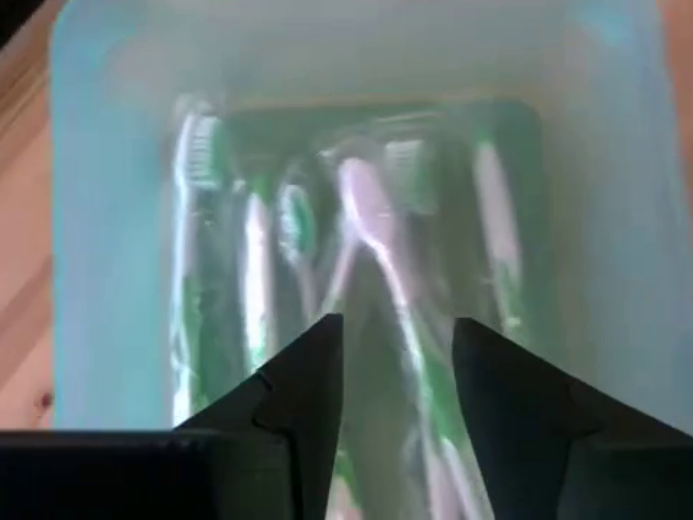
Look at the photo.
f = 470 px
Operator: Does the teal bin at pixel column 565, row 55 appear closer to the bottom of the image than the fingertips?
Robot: no
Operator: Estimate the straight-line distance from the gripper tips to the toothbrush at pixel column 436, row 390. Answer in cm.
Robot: 7.6 centimeters
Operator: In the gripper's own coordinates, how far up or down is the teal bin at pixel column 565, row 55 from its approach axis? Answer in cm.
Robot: up: 7.3 centimeters
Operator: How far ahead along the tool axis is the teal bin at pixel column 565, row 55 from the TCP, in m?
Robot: 0.140 meters
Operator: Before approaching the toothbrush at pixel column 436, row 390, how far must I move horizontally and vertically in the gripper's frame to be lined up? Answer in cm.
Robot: right: 1.9 centimeters / down: 5.0 centimeters
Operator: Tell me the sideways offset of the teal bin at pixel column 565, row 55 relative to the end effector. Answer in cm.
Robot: right: 8.6 centimeters
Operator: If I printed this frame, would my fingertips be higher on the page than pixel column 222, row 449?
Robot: yes
